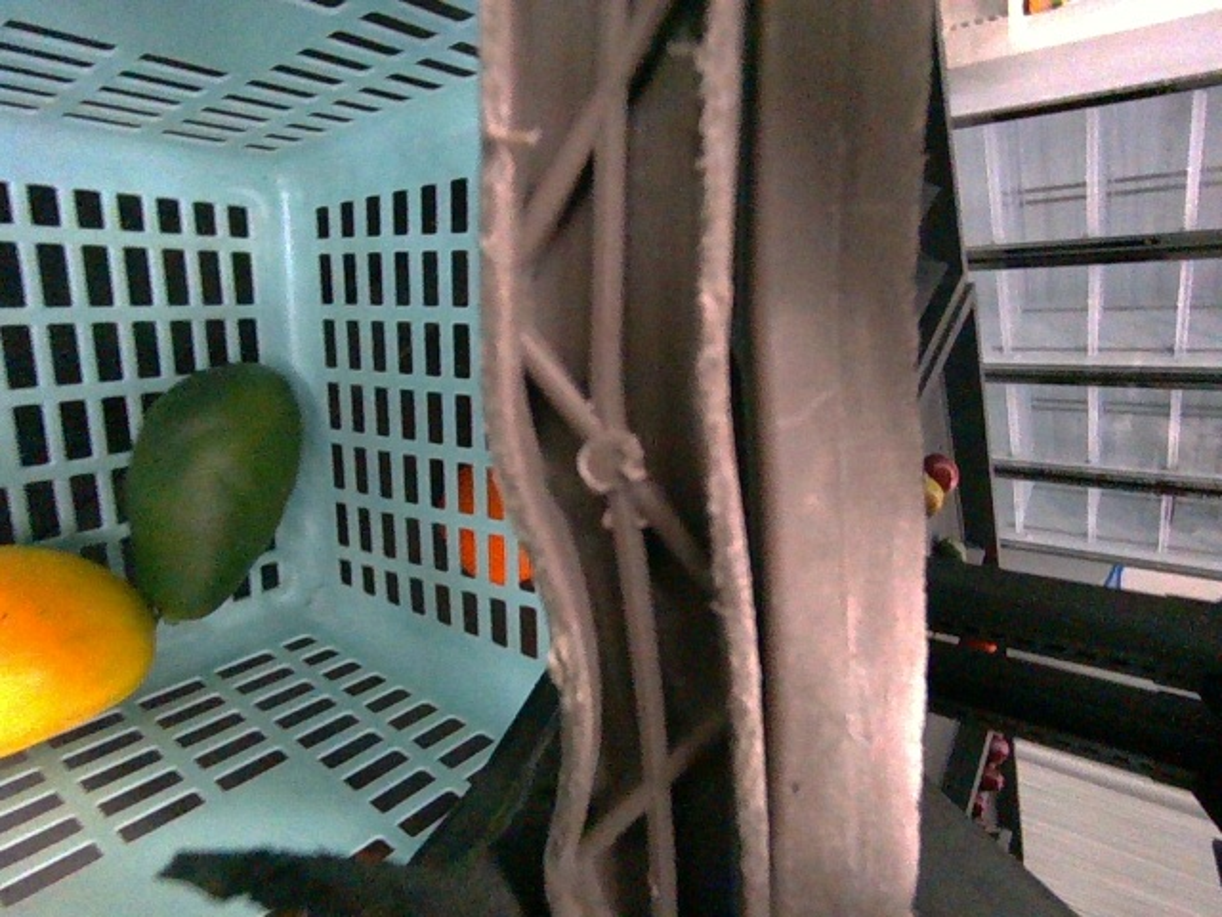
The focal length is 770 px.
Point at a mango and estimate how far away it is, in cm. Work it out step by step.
Pixel: (58, 640)
Opposite edges: (78, 556), (78, 726)
Span in pixels = 726 - 556 = 170 px
Actual span ≈ 5.5 cm
Depth = focal length × actual span / span in pixels = 770 × 5.5 / 170 = 24.9 cm
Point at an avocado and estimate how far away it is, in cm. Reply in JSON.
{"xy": [207, 488], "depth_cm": 27.5}
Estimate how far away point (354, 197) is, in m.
0.303
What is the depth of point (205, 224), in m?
0.298
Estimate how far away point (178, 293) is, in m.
0.296
